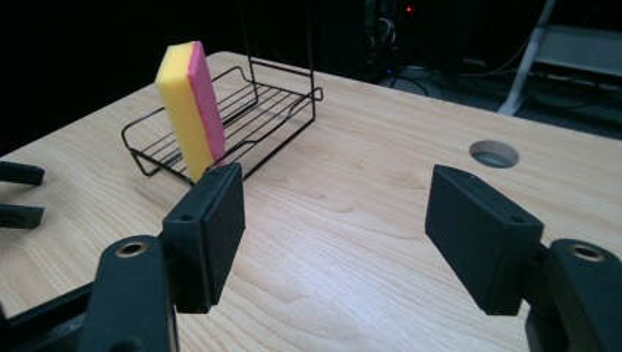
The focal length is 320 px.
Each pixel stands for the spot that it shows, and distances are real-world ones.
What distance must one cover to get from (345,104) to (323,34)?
1.293 meters

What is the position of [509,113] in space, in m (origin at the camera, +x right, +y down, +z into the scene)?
(0.926, -0.289, 1.473)

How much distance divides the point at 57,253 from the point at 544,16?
1637 mm

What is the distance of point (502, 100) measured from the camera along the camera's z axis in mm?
1596

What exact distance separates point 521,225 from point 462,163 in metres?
0.302

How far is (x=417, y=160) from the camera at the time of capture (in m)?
0.353

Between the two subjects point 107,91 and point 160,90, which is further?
point 107,91

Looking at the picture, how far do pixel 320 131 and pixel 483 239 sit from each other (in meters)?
0.346

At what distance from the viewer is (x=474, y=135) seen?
0.377 meters

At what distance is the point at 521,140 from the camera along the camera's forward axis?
1.191ft

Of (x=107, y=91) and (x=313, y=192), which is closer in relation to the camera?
(x=313, y=192)

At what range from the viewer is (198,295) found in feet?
0.235

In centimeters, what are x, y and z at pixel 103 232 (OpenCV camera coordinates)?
(-20.9, 5.7, 32.0)

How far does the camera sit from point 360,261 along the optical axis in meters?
0.266

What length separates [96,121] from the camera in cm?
49.0

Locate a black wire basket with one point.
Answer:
(272, 90)

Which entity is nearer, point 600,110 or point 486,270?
point 486,270

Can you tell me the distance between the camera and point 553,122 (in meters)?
1.461
